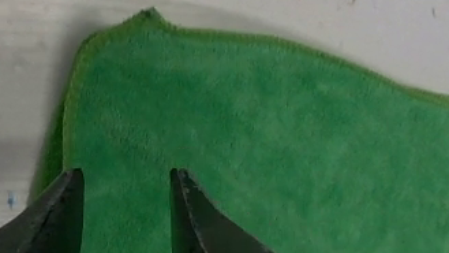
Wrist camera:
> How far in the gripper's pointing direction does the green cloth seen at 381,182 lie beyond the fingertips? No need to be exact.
66 mm.
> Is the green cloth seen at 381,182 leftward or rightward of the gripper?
Right.
